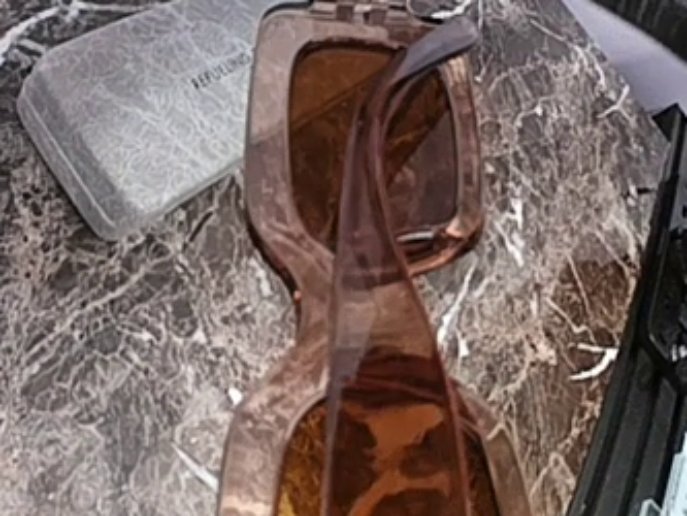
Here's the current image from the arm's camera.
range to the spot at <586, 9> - 22.4 inches
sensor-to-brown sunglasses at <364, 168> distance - 4.6 inches
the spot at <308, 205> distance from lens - 4.6 inches
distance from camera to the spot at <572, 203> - 17.2 inches
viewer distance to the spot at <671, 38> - 4.0 inches
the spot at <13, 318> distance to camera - 8.3 inches
